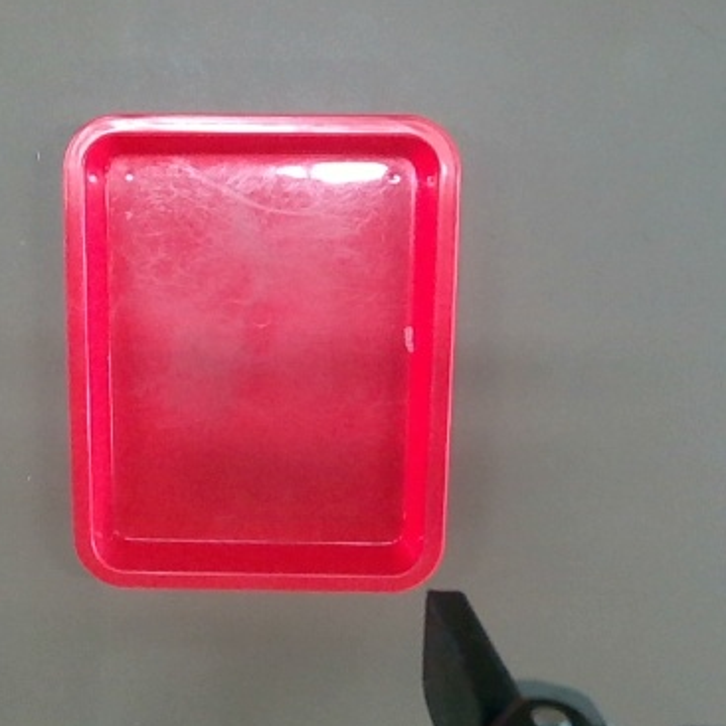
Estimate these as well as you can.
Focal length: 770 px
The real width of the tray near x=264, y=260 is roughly 26.5 centimeters.
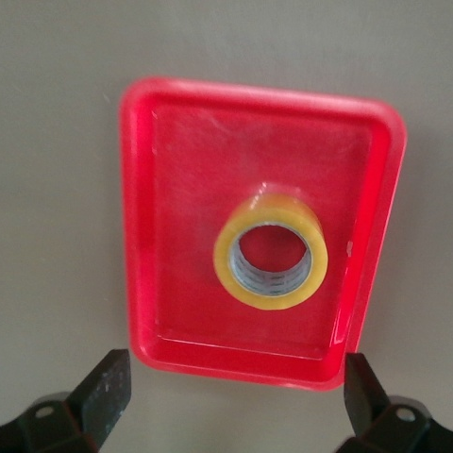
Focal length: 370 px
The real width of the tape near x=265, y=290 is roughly 11.0 centimeters.
